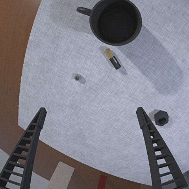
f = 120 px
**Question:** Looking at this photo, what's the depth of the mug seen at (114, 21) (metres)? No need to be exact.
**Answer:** 0.22 metres

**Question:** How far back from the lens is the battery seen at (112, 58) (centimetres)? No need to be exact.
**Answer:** 25 centimetres

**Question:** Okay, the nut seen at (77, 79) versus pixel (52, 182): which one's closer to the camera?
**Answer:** the nut seen at (77, 79)

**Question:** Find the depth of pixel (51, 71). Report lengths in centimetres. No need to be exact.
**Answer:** 31 centimetres

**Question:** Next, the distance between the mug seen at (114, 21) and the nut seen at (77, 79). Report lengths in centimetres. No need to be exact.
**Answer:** 17 centimetres

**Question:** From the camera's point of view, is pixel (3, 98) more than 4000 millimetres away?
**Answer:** no

